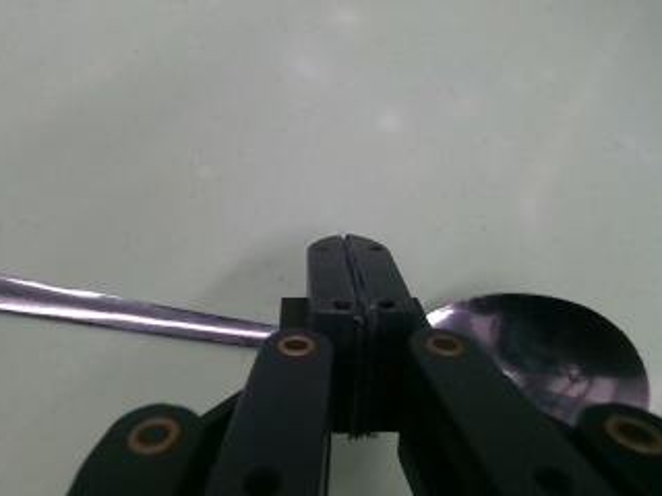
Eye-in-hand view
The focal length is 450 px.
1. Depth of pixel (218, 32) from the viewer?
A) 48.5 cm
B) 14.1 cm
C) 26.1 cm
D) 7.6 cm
B) 14.1 cm
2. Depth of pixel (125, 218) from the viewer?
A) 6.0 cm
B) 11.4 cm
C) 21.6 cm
B) 11.4 cm
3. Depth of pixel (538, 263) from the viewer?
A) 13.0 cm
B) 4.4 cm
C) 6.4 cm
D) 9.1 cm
A) 13.0 cm
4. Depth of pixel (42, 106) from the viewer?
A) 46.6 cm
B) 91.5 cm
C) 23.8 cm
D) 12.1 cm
D) 12.1 cm
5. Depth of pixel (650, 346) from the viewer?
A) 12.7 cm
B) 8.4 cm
A) 12.7 cm
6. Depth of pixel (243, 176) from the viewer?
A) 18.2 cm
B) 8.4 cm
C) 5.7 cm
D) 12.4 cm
D) 12.4 cm
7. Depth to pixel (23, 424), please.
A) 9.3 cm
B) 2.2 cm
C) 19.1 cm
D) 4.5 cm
A) 9.3 cm
